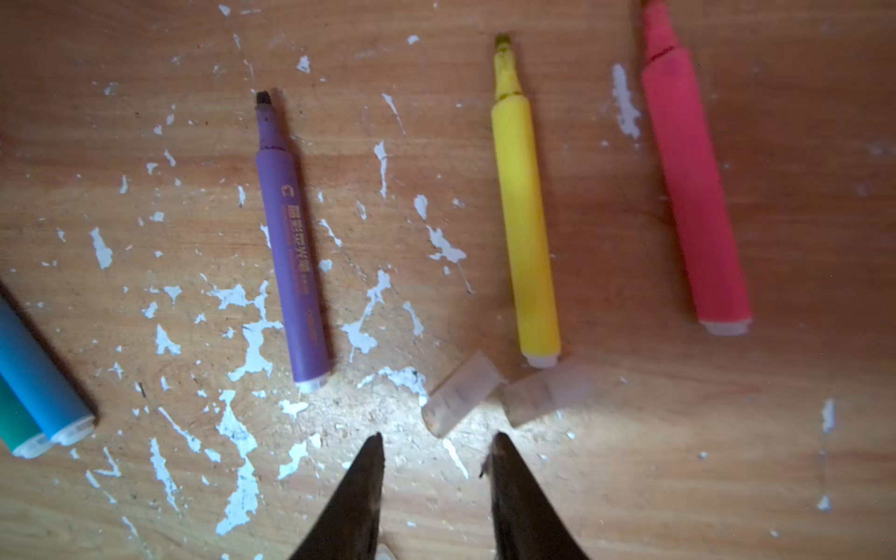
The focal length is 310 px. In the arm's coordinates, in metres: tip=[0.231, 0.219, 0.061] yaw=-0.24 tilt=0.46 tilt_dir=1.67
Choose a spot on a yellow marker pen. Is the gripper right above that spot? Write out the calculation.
Yellow marker pen: at (526, 232)
Where the gripper would land: (450, 387)
Error right in the picture ~ 0.030 m
Error up in the picture ~ 0.063 m
Picture right, in the arm's axes = (cos(yaw), sin(yaw)) = (cos(-0.24), sin(-0.24)) = (0.971, -0.238)
Picture up, in the arm's axes = (-sin(yaw), cos(yaw)) = (0.238, 0.971)
Move = error right * picture right + error up * picture up = 0.030 * (0.971, -0.238) + 0.063 * (0.238, 0.971) = (0.044, 0.054) m
Target = tip + move = (0.231, 0.219) + (0.044, 0.054) = (0.275, 0.273) m
Distance to move = sqrt(0.044**2 + 0.054**2) = 0.070 m
Lined up (within 0.02 m)? 0.070 >= 0.02, so no
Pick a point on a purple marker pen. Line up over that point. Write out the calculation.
Purple marker pen: at (290, 243)
Where the gripper would land: (450, 387)
Error right in the picture ~ -0.067 m
Error up in the picture ~ 0.060 m
Picture right, in the arm's axes = (cos(yaw), sin(yaw)) = (cos(-0.24), sin(-0.24)) = (0.971, -0.238)
Picture up, in the arm's axes = (-sin(yaw), cos(yaw)) = (0.238, 0.971)
Move = error right * picture right + error up * picture up = -0.067 * (0.971, -0.238) + 0.060 * (0.238, 0.971) = (-0.051, 0.074) m
Target = tip + move = (0.231, 0.219) + (-0.051, 0.074) = (0.180, 0.293) m
Distance to move = sqrt((-0.051)**2 + 0.074**2) = 0.090 m
Lined up before the move (within 0.02 m)? 0.090 >= 0.02, so no
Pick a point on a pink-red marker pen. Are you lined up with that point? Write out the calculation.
Pink-red marker pen: at (693, 185)
Where the gripper would land: (450, 387)
Error right in the picture ~ 0.089 m
Error up in the picture ~ 0.078 m
Picture right, in the arm's axes = (cos(yaw), sin(yaw)) = (cos(-0.24), sin(-0.24)) = (0.971, -0.238)
Picture up, in the arm's axes = (-sin(yaw), cos(yaw)) = (0.238, 0.971)
Move = error right * picture right + error up * picture up = 0.089 * (0.971, -0.238) + 0.078 * (0.238, 0.971) = (0.105, 0.055) m
Target = tip + move = (0.231, 0.219) + (0.105, 0.055) = (0.336, 0.274) m
Distance to move = sqrt(0.105**2 + 0.055**2) = 0.119 m
Lined up (within 0.02 m)? 0.119 >= 0.02, so no
